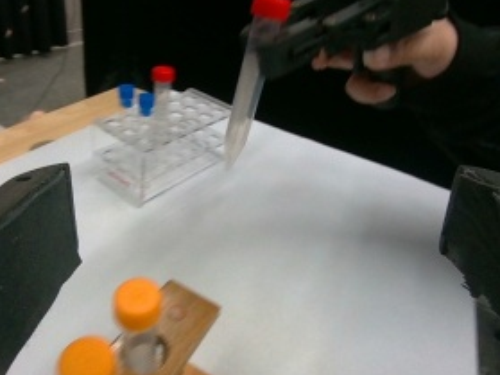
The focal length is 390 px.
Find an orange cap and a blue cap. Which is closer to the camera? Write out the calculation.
Orange cap: at (138, 293), depth ≈ 17.0 cm
Blue cap: at (147, 97), depth ≈ 37.0 cm
Depths: 17.0 < 37.0
Closer to the camera: orange cap
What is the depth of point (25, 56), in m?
2.39
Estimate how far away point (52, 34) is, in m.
2.50
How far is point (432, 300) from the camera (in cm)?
36.1
